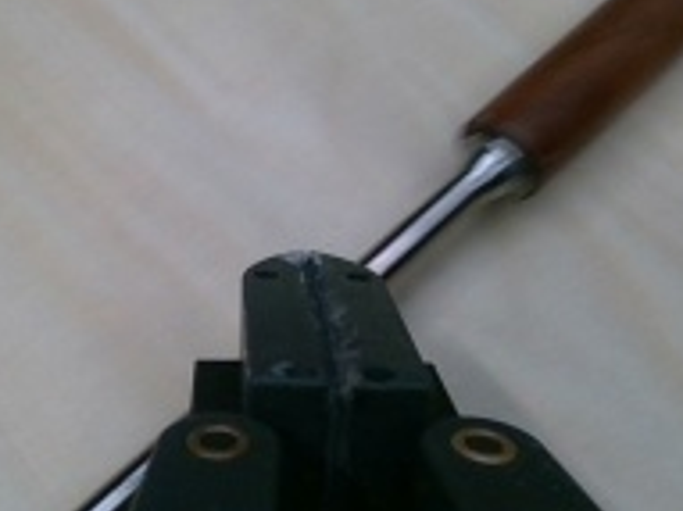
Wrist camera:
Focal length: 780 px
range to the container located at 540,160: Container not visible.
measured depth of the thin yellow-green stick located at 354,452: Not in the image.
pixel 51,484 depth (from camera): 4.8 in.
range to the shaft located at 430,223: 5.6 in.
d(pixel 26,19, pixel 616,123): 4.8 in.
